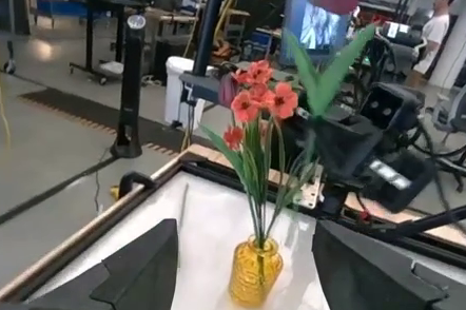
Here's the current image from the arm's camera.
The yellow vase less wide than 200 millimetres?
Yes.
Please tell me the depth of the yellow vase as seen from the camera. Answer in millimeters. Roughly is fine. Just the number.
483
